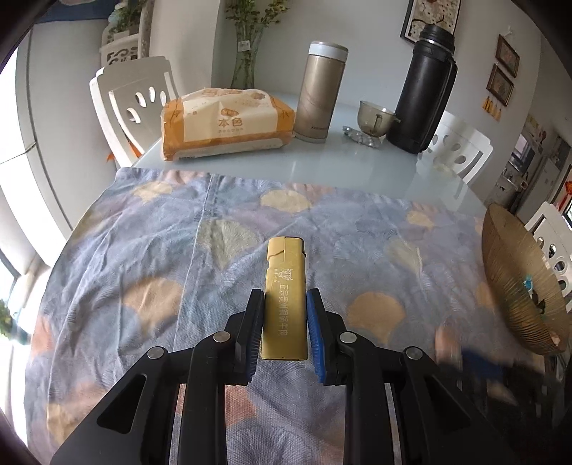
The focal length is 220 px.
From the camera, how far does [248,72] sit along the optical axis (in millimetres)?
635

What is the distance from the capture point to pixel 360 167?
0.339 metres

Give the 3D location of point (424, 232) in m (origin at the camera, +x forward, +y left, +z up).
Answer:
(0.245, -0.184, 0.008)

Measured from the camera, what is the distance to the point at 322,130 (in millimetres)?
373

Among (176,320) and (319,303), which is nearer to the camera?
(319,303)

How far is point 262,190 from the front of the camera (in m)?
0.243

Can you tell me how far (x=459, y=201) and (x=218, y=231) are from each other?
477mm

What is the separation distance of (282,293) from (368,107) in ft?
1.730

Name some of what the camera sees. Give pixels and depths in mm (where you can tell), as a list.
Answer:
- pale glass dining table (322, 168)
- tall black vacuum flask (424, 89): 358 mm
- gold steel tumbler (320, 93): 318 mm
- yellow rectangular lighter (285, 297): 118 mm

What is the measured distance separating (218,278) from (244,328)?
3.39 inches

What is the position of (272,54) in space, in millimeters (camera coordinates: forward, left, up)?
(615, 39, 700)

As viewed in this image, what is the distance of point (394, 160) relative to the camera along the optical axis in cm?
41.2

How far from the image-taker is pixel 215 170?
259 millimetres

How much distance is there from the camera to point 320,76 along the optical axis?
0.962 feet

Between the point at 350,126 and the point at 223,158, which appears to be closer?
the point at 223,158

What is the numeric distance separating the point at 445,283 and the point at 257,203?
226 millimetres

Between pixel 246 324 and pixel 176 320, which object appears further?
pixel 176 320

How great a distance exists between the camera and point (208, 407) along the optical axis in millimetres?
42
